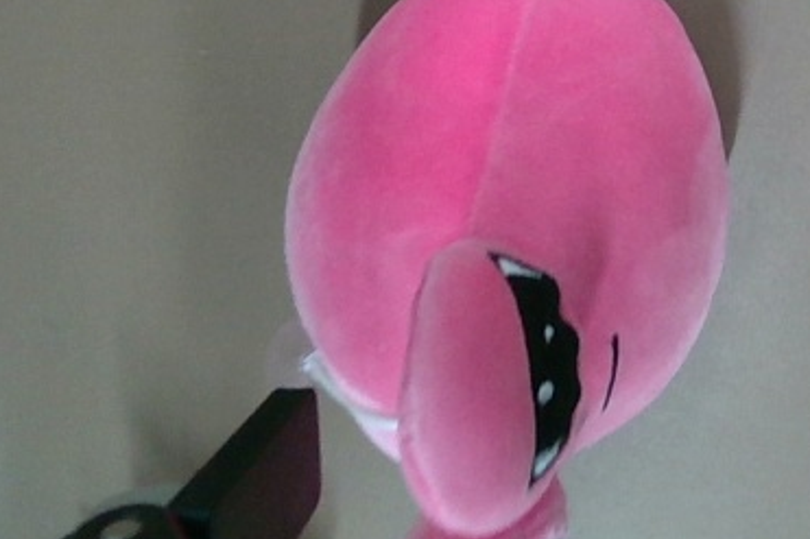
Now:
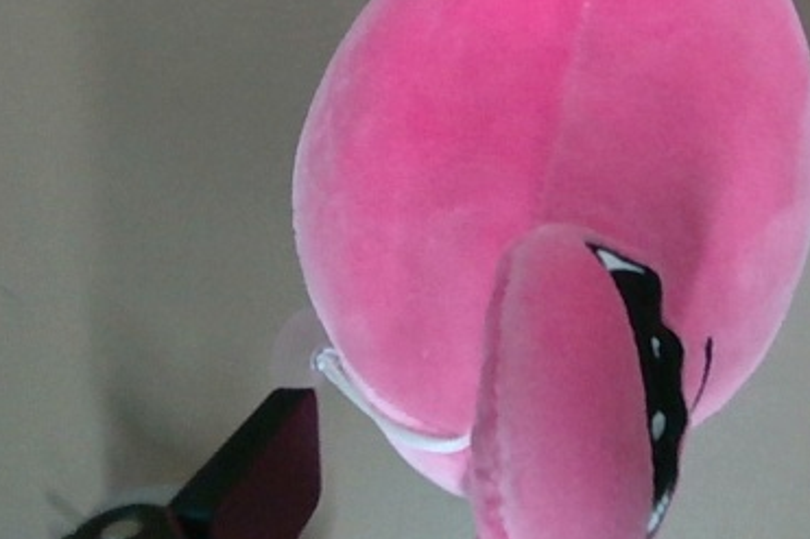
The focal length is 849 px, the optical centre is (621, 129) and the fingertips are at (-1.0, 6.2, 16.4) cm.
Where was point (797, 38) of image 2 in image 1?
[699, 88]
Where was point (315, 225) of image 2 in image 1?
[300, 249]
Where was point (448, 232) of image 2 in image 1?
[398, 251]
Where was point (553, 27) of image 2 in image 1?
[483, 86]
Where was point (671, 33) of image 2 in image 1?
[580, 89]
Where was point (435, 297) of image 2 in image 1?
[389, 303]
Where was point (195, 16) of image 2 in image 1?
[210, 78]
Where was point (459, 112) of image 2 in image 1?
[408, 155]
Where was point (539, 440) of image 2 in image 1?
[438, 392]
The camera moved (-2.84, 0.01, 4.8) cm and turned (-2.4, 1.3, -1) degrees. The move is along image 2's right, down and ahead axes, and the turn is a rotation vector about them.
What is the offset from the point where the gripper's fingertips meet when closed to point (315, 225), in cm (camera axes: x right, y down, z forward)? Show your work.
Match in image 1: (300, 249)
Lens distortion: small
Corrected for the turn = (300, 249) rotated by (2.4, -1.3, 1) degrees = (278, 208)
Disparity in x = 278 - 315 = -37 px
Pixels from centre = 278 - 621 = -343 px
Depth = (focal length * move right - pixels from centre * move ahead) / disparity = (849 * (-2.84) - (-343) * 4.8) / (-37) = (-2411.16 - (-1646.4)) / (-37) = -764.76 / (-37) = 20.7 cm
Right of the camera = (x - centre x) * depth / focal length = (315 - 621) * 20.7 / 849 = -7.5 cm
Down from the camera = (y - centre y) * depth / focal length = (225 - 129) * 20.7 / 849 = 2.3 cm
Offset = (right, down, depth) - fingertips = (-7.5, 2.3, 20.7) - (-1.0, 6.2, 16.4) = (-6.5, -3.9, 4.3) cm
Is that point where the fingertips would close? no
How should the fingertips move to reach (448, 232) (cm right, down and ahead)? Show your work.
Match in image 1: (398, 251)
Lens distortion: small
Corrected for the turn = (398, 251) rotated by (2.4, -1.3, 1) degrees = (377, 211)
Disparity in x = 377 - 448 = -71 px
Pixels from centre = 377 - 621 = -244 px
Depth = (focal length * move right - pixels from centre * move ahead) / disparity = (849 * (-2.84) - (-244) * 4.8) / (-71) = (-2411.16 - (-1171.2)) / (-71) = -1239.96 / (-71) = 17.5 cm
Right of the camera = (x - centre x) * depth / focal length = (448 - 621) * 17.5 / 849 = -3.6 cm
Down from the camera = (y - centre y) * depth / focal length = (232 - 129) * 17.5 / 849 = 2.1 cm
Offset = (right, down, depth) - fingertips = (-3.6, 2.1, 17.5) - (-1.0, 6.2, 16.4) = (-2.6, -4.1, 1.1) cm
Is that point where the fingertips would close? no
